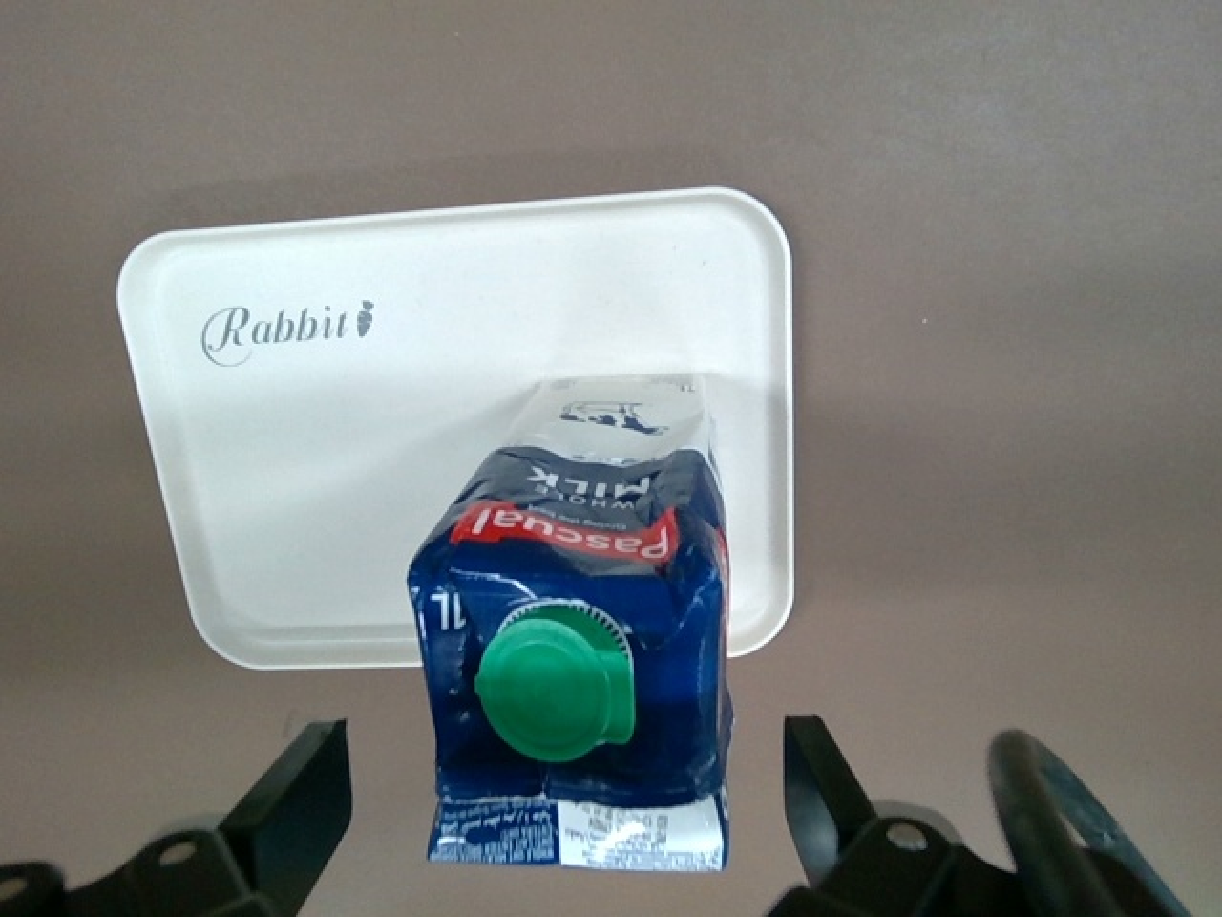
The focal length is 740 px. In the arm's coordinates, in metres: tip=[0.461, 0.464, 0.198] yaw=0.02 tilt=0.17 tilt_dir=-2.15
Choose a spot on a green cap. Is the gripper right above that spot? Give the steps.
Green cap: pixel (554, 682)
Spot straight below the gripper: (567, 730)
Error right in the picture ≈ -0.001 m
Error up in the picture ≈ 0.017 m
Picture right, in the arm's axes = (cos(yaw), sin(yaw)) = (cos(0.02), sin(0.02)) = (1.000, 0.020)
Picture up, in the arm's axes = (-sin(yaw), cos(yaw)) = (-0.020, 1.000)
Move = error right × picture right + error up × picture up = -0.001 × (1.000, 0.020) + 0.017 × (-0.020, 1.000) = (-0.001, 0.017) m
Goal = tip + move = (0.461, 0.464) + (-0.001, 0.017) = (0.460, 0.481) m
Length of the move = √((-0.001)² + 0.017²) = 0.017 m
Lined up (within 0.02 m)? 0.017 < 0.02, so yes
